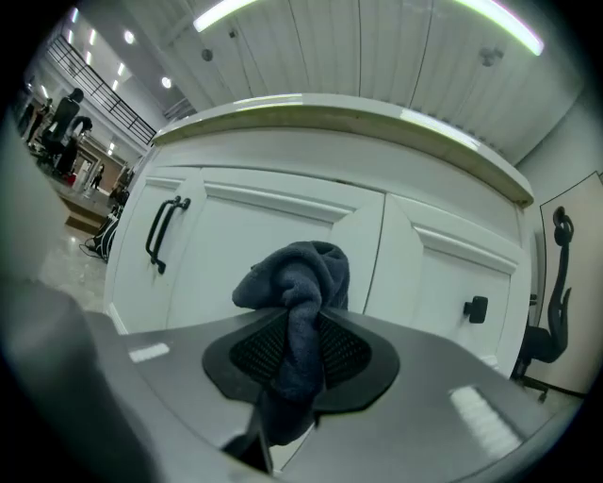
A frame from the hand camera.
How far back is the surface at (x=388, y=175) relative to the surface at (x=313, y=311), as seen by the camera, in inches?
2.0
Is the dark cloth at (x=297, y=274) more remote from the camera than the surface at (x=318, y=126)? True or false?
false
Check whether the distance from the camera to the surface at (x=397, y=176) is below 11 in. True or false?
true
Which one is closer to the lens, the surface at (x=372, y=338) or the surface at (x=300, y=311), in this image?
surface at (x=372, y=338)
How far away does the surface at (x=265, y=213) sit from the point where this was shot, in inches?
6.2
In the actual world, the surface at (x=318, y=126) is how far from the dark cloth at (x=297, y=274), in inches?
8.0
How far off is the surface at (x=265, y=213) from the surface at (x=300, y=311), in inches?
4.4
